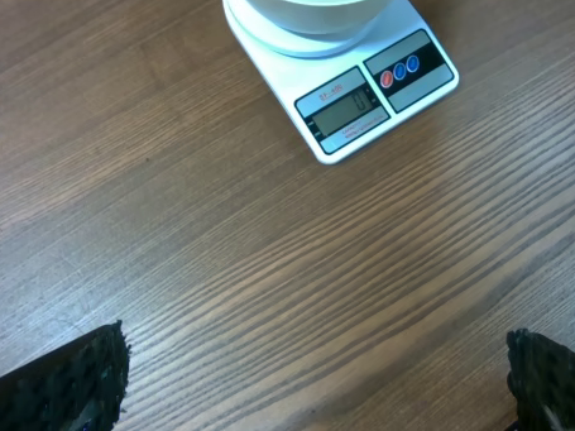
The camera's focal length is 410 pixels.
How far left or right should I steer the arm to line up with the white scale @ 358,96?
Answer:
27 mm right
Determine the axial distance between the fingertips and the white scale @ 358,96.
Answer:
around 289 mm
